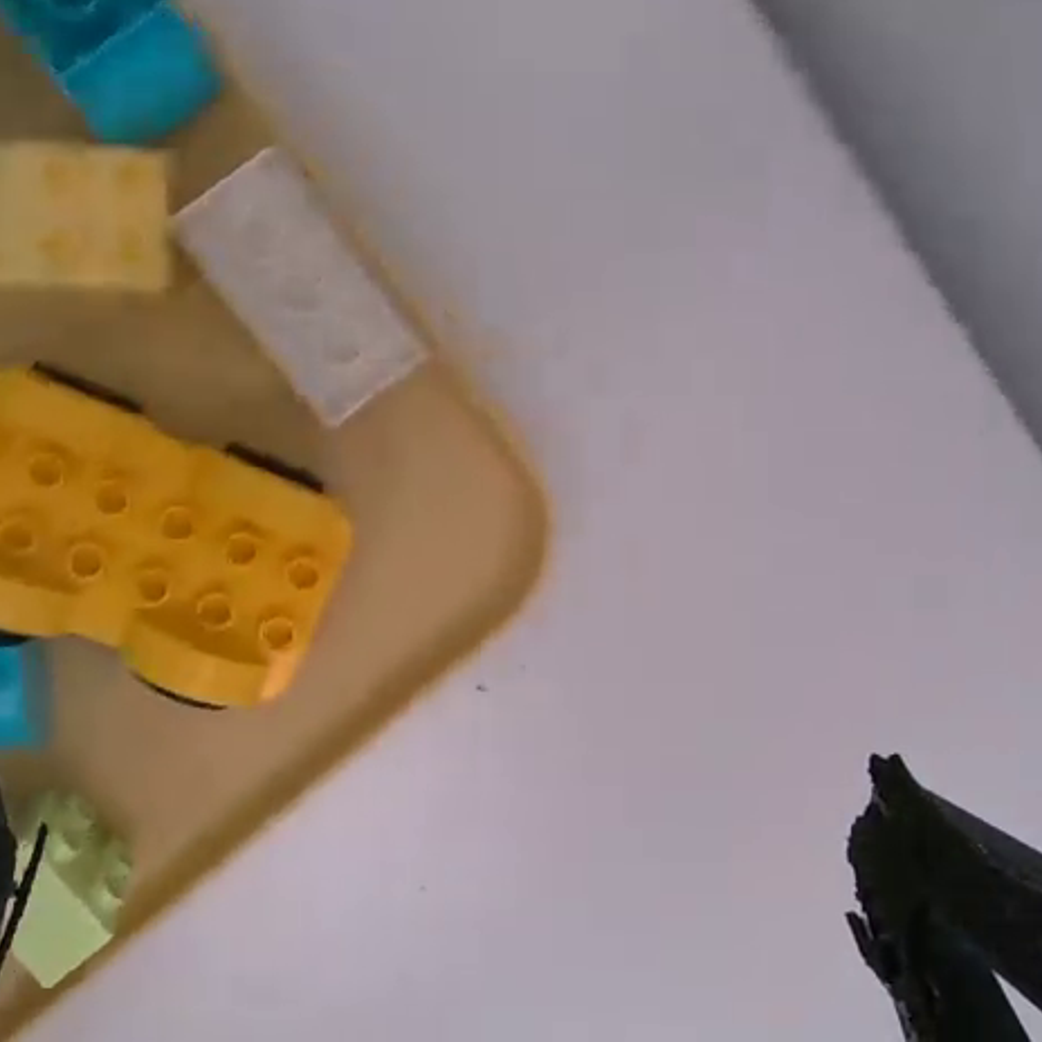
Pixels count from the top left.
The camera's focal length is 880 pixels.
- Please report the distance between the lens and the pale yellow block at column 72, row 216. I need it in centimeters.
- Roughly 20.3 centimeters.
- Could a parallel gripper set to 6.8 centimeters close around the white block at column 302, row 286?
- Yes.
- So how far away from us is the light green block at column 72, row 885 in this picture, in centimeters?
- Roughly 20.8 centimeters.
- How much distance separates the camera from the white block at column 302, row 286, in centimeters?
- Roughly 22.2 centimeters.
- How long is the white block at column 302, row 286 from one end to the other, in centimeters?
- Roughly 6.4 centimeters.
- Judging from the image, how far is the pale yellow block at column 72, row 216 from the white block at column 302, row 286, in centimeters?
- Roughly 5.5 centimeters.
